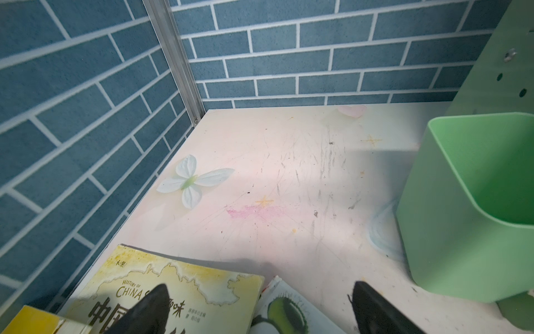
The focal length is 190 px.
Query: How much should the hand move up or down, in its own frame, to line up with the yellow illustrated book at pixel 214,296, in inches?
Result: Shift 2.9 in down.
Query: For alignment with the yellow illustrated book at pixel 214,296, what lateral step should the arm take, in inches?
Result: About 1.6 in to the left, I think.
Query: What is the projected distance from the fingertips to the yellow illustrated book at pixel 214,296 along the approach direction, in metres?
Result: 0.048 m ahead.
